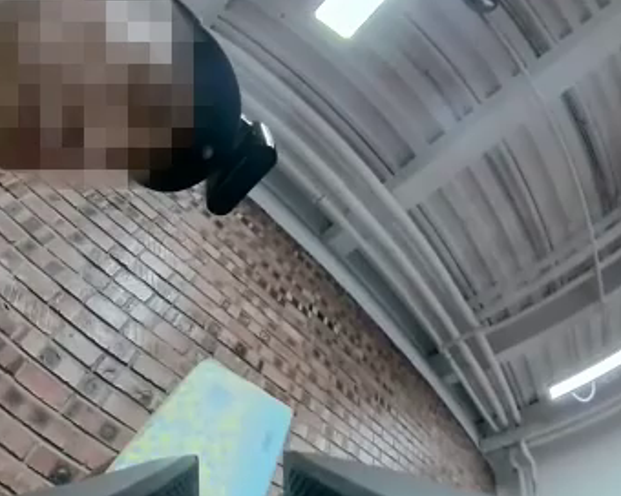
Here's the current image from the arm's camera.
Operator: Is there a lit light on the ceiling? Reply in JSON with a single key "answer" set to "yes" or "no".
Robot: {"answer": "yes"}
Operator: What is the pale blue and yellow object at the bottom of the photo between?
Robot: The two dark gripper jaws
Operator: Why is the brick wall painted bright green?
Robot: The brick wall isn't bright green; its bricks are brownish-red.
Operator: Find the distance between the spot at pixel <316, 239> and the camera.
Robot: It's about 184 centimeters away.
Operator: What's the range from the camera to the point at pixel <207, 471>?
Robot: I'd estimate 10 centimeters.
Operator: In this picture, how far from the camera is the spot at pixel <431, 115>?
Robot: Looks like 175 centimeters.
